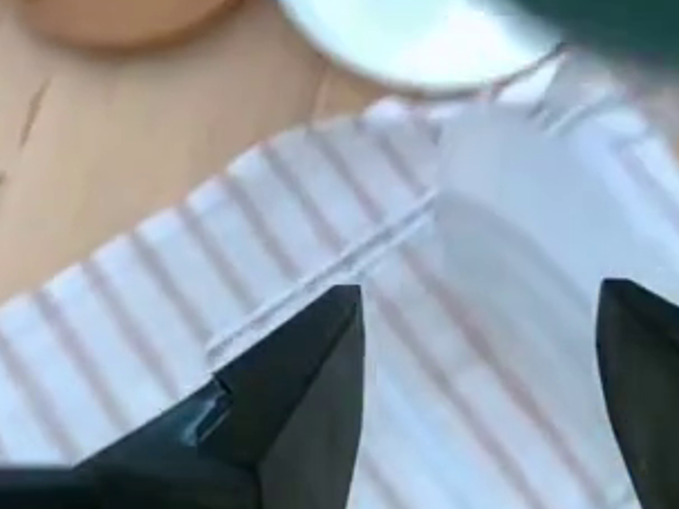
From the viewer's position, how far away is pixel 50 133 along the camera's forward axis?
474mm

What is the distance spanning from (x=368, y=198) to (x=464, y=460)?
170 millimetres

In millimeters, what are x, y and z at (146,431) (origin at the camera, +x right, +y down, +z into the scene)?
(-17, 15, 67)

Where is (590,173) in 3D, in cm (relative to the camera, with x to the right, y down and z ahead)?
(16.8, -5.4, 46.5)

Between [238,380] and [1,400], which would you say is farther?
[1,400]

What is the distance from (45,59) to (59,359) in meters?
0.196

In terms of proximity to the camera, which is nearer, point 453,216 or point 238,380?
point 238,380

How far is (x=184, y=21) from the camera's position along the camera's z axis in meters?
0.486

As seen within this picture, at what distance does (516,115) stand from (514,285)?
116mm

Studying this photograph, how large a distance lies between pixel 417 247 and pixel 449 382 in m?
0.085

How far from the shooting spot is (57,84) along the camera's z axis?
0.482 meters

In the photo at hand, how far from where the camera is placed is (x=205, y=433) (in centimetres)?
6.5

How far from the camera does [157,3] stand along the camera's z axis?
49.0 cm

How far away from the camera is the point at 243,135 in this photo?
1.550ft

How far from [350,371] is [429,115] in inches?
15.51

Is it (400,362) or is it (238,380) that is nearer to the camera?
(238,380)

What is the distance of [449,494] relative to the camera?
16.69 inches

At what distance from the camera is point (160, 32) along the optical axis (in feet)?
1.565

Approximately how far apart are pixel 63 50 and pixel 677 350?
1.593ft

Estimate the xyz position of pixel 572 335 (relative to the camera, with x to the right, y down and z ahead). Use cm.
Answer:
(14.6, 5.0, 44.2)

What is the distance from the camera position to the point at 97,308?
44.7cm
